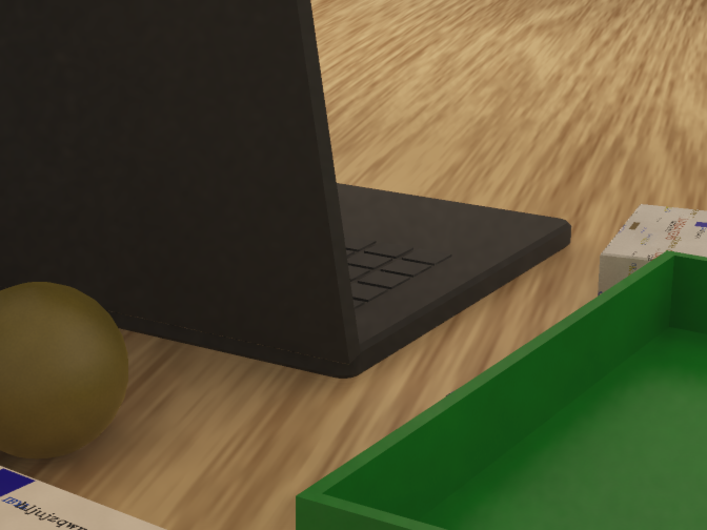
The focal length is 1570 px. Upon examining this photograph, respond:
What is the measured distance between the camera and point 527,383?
515 millimetres

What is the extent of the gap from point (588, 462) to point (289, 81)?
158 mm

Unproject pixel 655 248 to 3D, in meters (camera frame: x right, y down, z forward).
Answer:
(0.125, -0.007, 0.650)

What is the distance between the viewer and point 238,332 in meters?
0.59

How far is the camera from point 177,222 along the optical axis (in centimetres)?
57.8

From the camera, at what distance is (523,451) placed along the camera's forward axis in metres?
0.51

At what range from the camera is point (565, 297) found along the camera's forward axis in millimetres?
671

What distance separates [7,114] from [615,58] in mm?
732

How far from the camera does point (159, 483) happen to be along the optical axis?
0.49 meters

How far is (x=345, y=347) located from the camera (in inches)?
22.31

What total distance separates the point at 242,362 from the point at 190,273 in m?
0.04

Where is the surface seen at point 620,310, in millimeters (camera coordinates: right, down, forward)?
(98, 17, 577)

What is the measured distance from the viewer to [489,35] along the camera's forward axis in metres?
1.34

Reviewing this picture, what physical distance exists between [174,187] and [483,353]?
0.444ft

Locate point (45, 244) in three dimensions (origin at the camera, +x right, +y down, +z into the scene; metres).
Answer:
(-0.122, -0.008, 0.623)

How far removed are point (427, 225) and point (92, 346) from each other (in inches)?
10.78

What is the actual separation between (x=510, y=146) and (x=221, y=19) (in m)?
0.44

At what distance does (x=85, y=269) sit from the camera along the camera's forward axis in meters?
0.62
